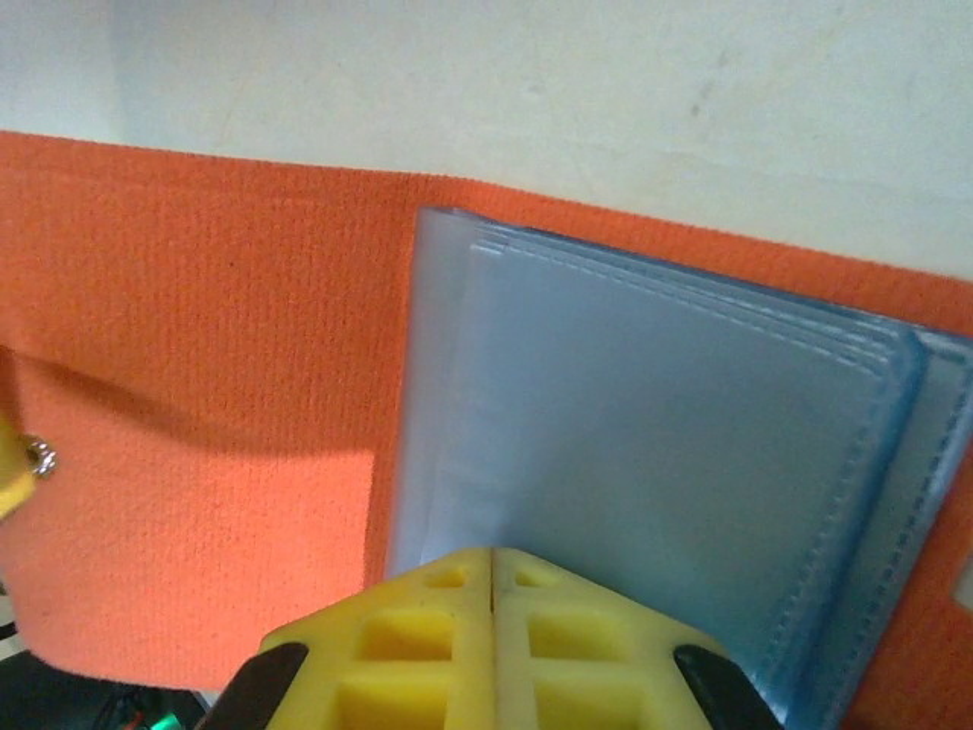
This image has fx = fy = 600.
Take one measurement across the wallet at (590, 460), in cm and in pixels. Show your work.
Real size: about 7.0 cm
Endpoints: (402, 414), (922, 543)
Size in pixels = sqrt((922 - 402)^2 + (543 - 414)^2) = 536 px
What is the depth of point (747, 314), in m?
0.063
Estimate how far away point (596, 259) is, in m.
0.074
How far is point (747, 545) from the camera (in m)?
0.067
